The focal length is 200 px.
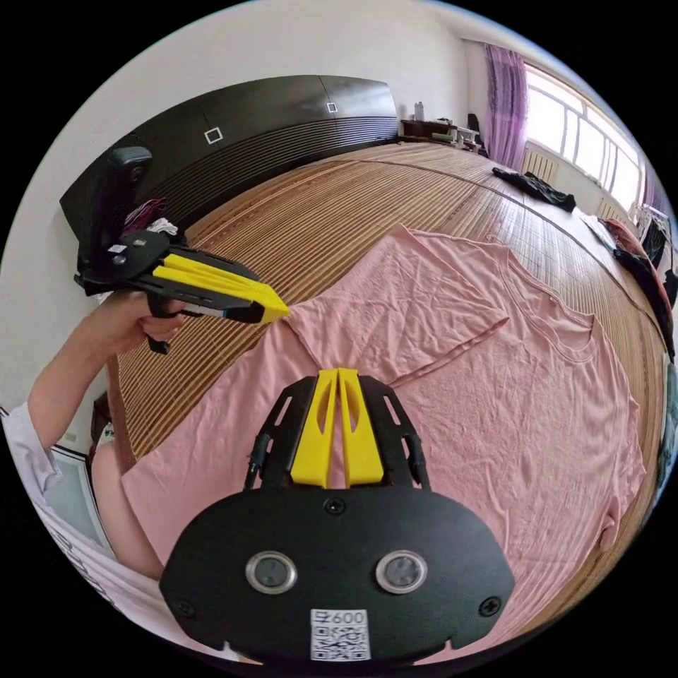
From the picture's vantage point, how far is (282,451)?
6.5 cm

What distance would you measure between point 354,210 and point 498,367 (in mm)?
392

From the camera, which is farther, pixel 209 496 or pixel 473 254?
pixel 473 254

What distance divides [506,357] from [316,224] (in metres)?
0.393

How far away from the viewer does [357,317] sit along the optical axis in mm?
230

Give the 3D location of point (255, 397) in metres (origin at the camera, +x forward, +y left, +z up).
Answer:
(0.204, 0.092, -0.055)

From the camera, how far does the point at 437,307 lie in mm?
225

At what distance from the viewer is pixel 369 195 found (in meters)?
0.402

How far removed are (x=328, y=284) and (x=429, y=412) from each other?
0.677ft

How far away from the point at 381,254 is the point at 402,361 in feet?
0.575

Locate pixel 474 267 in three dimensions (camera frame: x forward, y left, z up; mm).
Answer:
(243, -202, 119)

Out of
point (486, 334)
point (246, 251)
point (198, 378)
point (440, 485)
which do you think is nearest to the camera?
point (440, 485)

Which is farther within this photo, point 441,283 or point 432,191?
point 432,191

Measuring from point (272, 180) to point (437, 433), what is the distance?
1.125 m

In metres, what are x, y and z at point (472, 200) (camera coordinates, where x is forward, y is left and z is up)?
(0.349, -0.336, 0.367)

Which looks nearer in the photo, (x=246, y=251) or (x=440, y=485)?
(x=440, y=485)

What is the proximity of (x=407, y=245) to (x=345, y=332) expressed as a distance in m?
0.188

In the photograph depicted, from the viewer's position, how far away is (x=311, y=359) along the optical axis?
0.216 m

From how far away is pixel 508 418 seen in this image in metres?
0.151

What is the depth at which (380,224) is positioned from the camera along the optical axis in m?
0.327

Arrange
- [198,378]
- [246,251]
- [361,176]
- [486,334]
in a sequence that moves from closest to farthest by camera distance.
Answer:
[486,334]
[198,378]
[246,251]
[361,176]

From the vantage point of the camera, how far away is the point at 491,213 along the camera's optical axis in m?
0.318

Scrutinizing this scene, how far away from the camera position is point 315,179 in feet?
1.675
